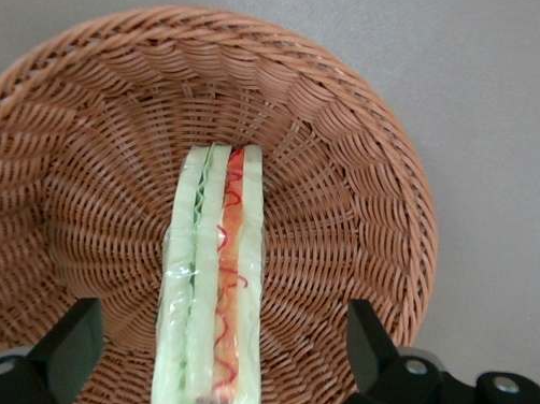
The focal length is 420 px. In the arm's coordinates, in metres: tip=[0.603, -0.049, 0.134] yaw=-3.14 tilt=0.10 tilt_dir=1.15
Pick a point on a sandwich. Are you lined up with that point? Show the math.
Sandwich: at (214, 285)
Where the gripper would land: (240, 241)
Error right in the picture ~ -0.011 m
Error up in the picture ~ -0.016 m
Picture right, in the arm's axes = (cos(yaw), sin(yaw)) = (cos(-3.14), sin(-3.14)) = (-1.000, -0.002)
Picture up, in the arm's axes = (-sin(yaw), cos(yaw)) = (0.002, -1.000)
Move = error right * picture right + error up * picture up = -0.011 * (-1.000, -0.002) + (-0.016) * (0.002, -1.000) = (0.011, 0.016) m
Target = tip + move = (0.603, -0.049) + (0.011, 0.016) = (0.614, -0.033) m
Distance to move = sqrt(0.011**2 + 0.016**2) = 0.019 m
Lined up (within 0.02 m)? 0.019 < 0.02, so yes
